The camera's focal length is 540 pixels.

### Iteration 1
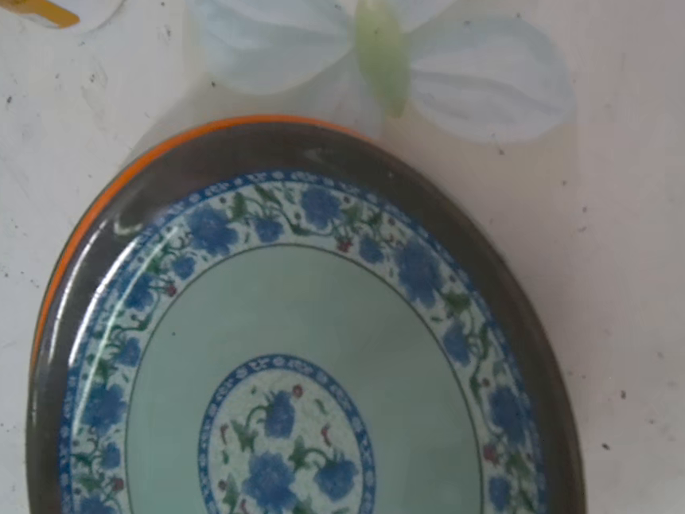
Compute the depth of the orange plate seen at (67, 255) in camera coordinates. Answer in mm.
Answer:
161
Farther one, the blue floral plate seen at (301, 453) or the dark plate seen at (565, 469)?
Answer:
blue floral plate
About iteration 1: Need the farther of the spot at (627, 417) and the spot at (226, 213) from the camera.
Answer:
spot at (226, 213)
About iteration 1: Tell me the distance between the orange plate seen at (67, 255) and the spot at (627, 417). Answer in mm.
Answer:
153

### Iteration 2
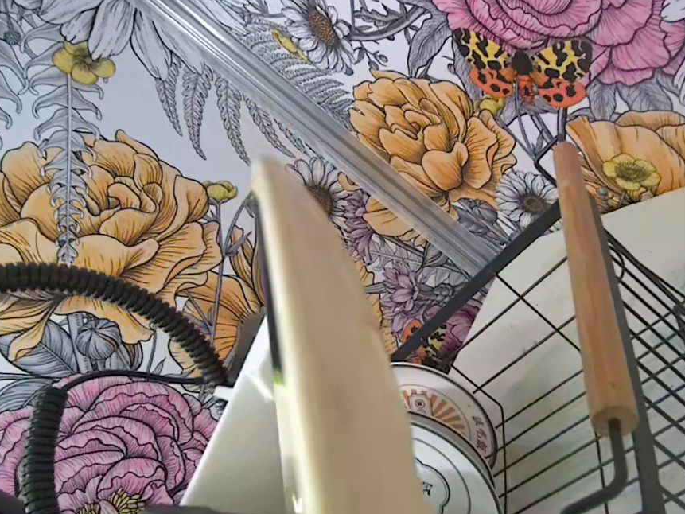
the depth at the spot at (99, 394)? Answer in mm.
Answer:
739
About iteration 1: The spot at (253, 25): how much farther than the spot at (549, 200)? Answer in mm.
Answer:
38
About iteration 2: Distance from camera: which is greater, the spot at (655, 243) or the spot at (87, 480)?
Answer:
spot at (87, 480)
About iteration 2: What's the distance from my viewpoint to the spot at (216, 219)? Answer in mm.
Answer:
825
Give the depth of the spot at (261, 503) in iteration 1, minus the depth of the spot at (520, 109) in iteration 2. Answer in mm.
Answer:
-475
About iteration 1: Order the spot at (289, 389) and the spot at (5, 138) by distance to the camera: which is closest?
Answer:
spot at (289, 389)
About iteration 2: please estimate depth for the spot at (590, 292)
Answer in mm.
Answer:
254
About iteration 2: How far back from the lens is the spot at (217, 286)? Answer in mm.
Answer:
806
